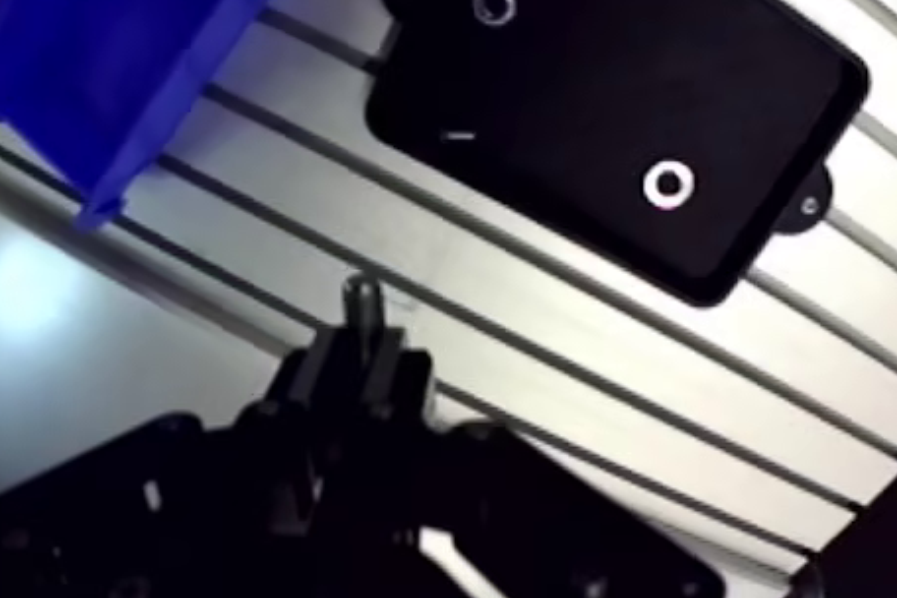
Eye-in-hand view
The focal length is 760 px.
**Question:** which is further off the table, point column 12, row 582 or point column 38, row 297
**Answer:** It's point column 12, row 582.

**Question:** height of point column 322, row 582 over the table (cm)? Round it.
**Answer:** Its height is 28 centimetres.

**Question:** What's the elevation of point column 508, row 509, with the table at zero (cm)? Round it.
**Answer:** Its height is 26 centimetres.

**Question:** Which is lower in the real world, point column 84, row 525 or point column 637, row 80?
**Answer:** Point column 637, row 80 is lower.

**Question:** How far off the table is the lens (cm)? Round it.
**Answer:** The camera is at 34 centimetres.

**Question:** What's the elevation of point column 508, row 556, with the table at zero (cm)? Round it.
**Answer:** Its height is 26 centimetres.

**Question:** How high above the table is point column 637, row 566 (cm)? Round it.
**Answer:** Its height is 28 centimetres.

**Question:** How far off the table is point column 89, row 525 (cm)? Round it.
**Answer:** It's 27 centimetres up.

